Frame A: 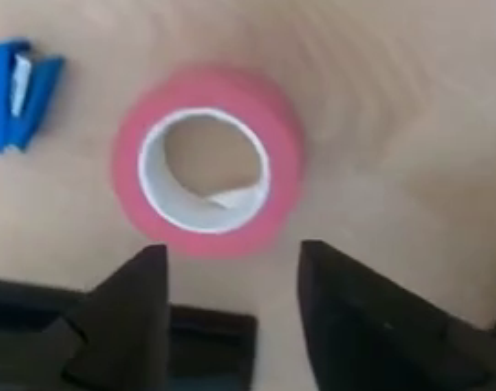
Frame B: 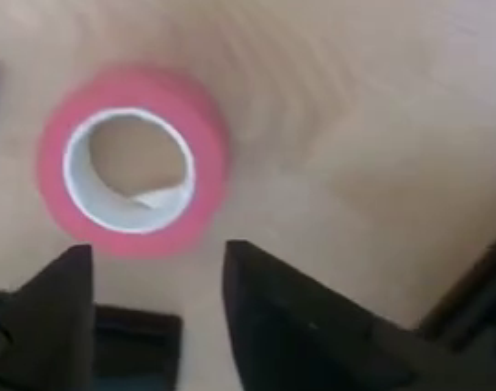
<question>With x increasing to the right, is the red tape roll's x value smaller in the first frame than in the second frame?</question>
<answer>no</answer>
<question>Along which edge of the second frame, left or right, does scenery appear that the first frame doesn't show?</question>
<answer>right</answer>
